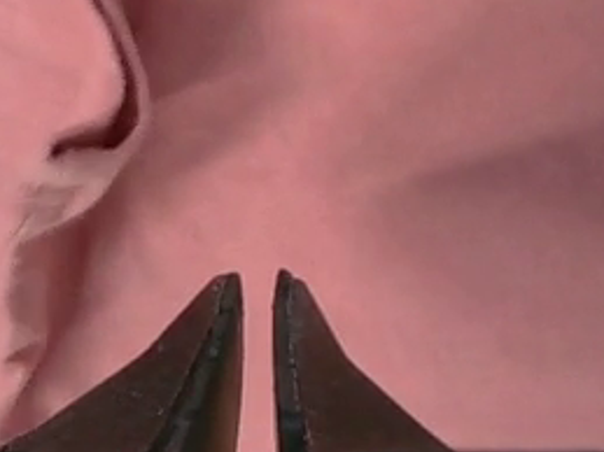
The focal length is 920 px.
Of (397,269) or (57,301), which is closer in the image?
(397,269)

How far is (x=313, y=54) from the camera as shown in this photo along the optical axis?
175 millimetres

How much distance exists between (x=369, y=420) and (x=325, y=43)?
3.92 inches

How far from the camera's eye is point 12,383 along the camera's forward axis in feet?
0.74

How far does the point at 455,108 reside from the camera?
170mm

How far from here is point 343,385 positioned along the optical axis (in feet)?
0.32

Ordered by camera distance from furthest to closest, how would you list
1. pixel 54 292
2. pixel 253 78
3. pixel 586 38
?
pixel 54 292 > pixel 253 78 > pixel 586 38

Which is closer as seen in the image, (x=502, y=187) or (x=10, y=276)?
(x=502, y=187)

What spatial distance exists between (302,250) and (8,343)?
0.265 ft

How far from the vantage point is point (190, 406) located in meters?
0.10

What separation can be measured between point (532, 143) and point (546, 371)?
0.151 feet

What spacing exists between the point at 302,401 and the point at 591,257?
96 mm

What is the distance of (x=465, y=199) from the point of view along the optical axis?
0.17 m

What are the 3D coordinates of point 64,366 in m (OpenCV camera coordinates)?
(-0.057, 0.034, 0.220)

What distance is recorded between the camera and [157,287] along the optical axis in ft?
0.67

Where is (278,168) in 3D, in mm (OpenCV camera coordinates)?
(-5, -12, 184)

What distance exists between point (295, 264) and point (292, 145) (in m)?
0.03

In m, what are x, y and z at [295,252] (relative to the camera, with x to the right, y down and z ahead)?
(-0.002, 0.005, 0.189)

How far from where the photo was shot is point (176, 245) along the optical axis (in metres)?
0.20

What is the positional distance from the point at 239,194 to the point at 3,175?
5.8 centimetres

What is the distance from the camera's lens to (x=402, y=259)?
0.601 ft

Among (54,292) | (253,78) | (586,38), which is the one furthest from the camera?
(54,292)
